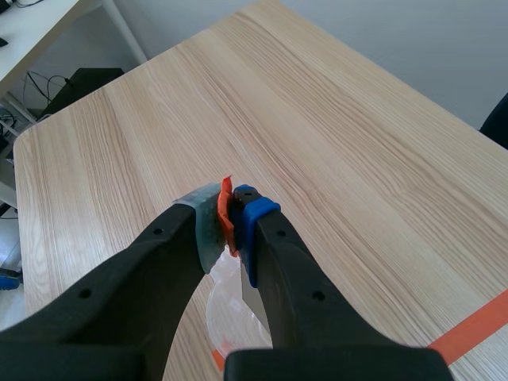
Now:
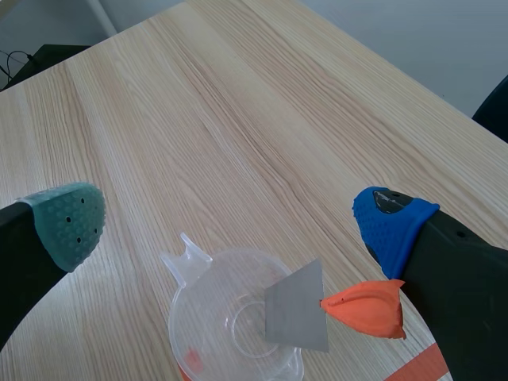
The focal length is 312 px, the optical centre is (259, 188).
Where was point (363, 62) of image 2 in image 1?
[375, 80]
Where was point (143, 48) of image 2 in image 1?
[172, 72]
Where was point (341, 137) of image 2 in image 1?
[355, 151]
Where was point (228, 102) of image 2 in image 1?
[251, 121]
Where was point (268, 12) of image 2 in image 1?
[285, 36]
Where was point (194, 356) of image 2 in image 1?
[228, 343]
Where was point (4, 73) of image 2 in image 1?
[43, 96]
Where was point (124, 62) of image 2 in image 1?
[156, 86]
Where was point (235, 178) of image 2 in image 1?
[259, 190]
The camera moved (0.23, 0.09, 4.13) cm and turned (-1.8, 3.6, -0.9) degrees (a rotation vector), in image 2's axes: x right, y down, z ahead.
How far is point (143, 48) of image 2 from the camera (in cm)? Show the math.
Same point in image 1: (172, 72)
Lens distortion: small
With the camera's turn undone = (172, 72) rotated by (1.8, -3.6, 0.9) degrees = (151, 57)
Disparity in y = 57 - 48 = 9 px, too small to triangulate
Depth ≈ 53.9 cm
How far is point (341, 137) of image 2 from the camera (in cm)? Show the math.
Same point in image 1: (355, 151)
Lens distortion: small
With the camera's turn undone = (355, 151) rotated by (1.8, -3.6, 0.9) degrees = (335, 143)
Disparity in x = 335 - 341 = -6 px, too small to triangulate
Depth ≈ 38.0 cm
